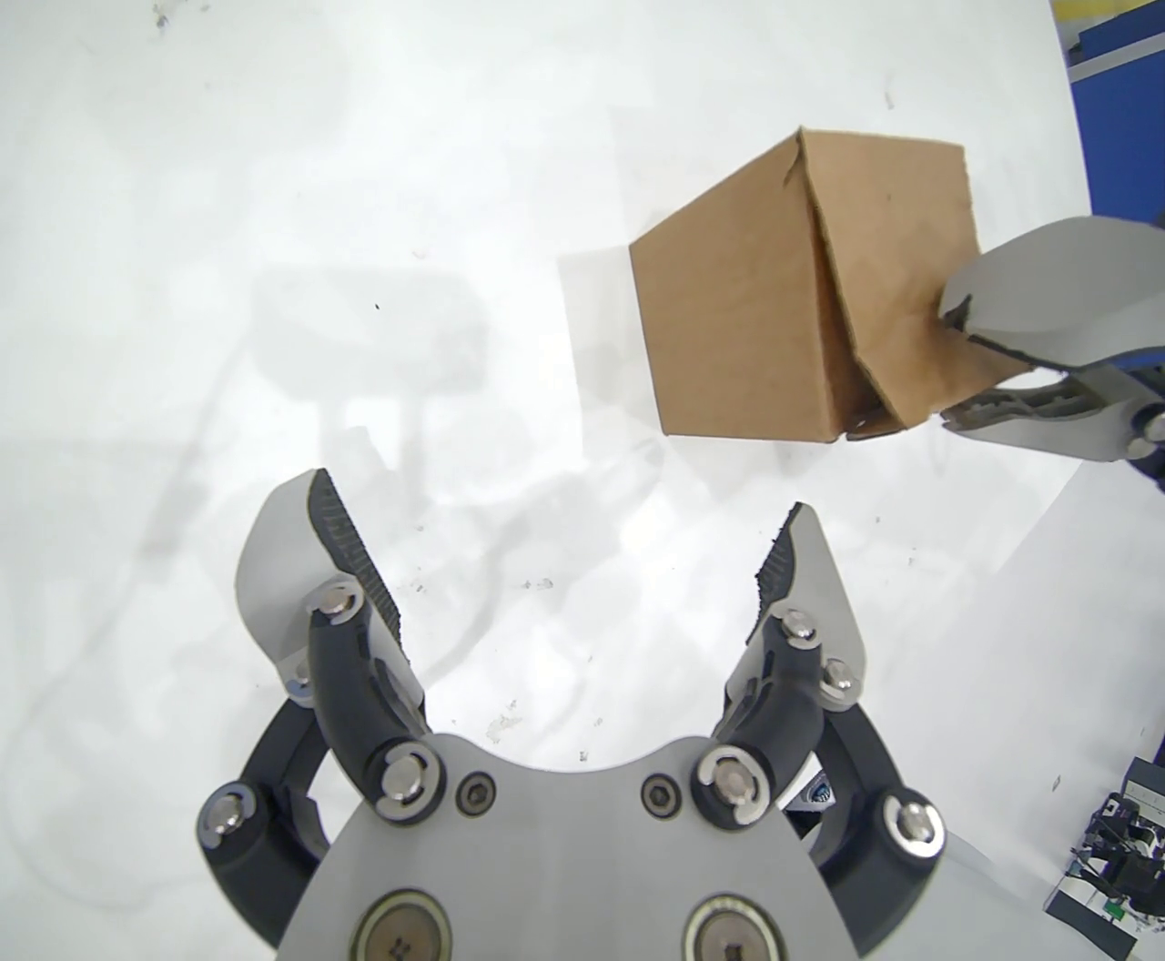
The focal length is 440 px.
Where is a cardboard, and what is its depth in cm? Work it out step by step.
Pixel: (790, 291)
Edges: (771, 148), (855, 437)
Size in the image = sqrt((855 - 771)^2 + (437 - 148)^2) = 301 px
True size ≈ 8.1 cm
Depth = focal length * true size / size in the image = 440 * 8.1 / 301 = 11.8 cm
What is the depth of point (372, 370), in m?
0.14
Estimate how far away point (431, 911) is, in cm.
4.8
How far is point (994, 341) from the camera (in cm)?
9.5
